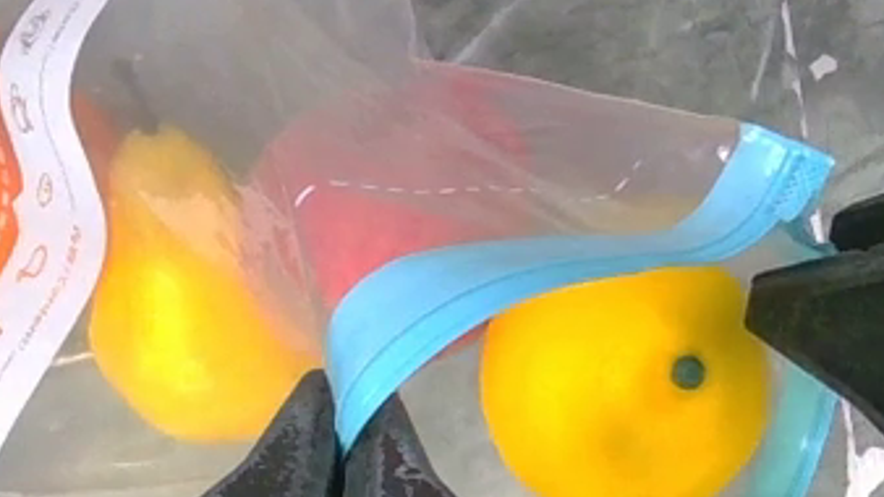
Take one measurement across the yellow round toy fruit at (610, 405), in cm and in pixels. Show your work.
True size ~ 5.8 cm
Edge pixels: (493, 435), (769, 366)
Size in the image = sqrt((769 - 493)**2 + (435 - 366)**2) = 284 px
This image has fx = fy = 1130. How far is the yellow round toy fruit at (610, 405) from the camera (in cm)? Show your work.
Depth = focal length * true size / size in the image = 1130 * 5.8 / 284 = 23.1 cm
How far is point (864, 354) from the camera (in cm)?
20.4
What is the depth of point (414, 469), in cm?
10.7
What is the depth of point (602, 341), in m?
0.224
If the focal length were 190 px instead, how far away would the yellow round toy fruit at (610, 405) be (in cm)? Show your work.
Depth = focal length * true size / size in the image = 190 * 5.8 / 284 = 3.9 cm
